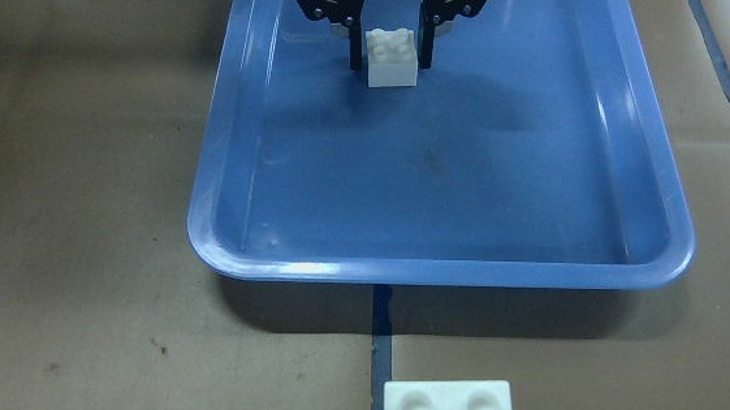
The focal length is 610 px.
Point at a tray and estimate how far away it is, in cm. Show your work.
Location: (518, 169)
Edges: (210, 118), (660, 118)
Size in pixels = 660 - 210 = 450 px
True size ≈ 26.1 cm
Depth = focal length * true size / size in pixels = 610 * 26.1 / 450 = 35.4 cm
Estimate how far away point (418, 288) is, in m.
0.328
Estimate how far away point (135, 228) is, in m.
0.340
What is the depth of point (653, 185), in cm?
33.5
